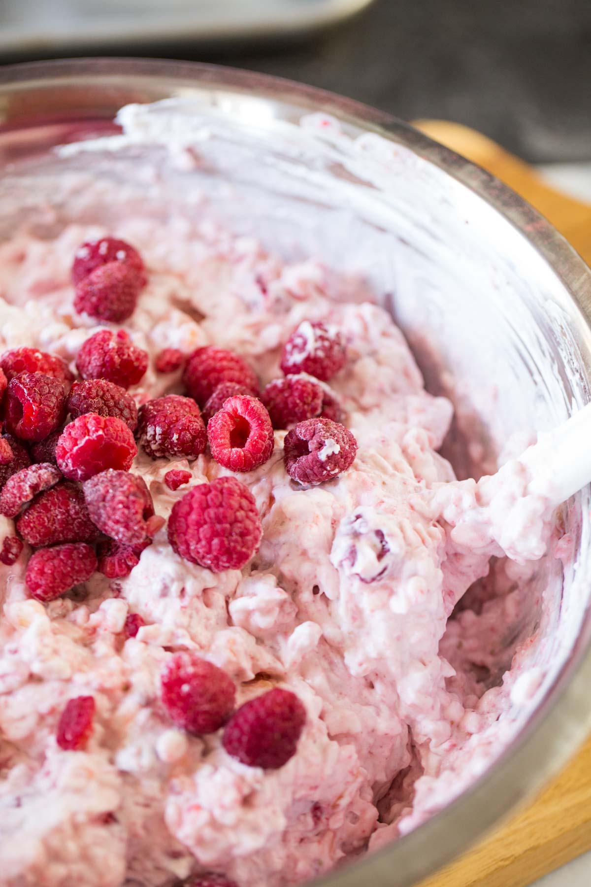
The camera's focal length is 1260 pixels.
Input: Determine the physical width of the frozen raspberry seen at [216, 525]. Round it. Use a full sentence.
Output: The frozen raspberry seen at [216, 525] measures 2 cm across.
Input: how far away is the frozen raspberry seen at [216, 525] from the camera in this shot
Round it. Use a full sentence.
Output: Along the camera's viewing axis, the frozen raspberry seen at [216, 525] is 30 cm out.
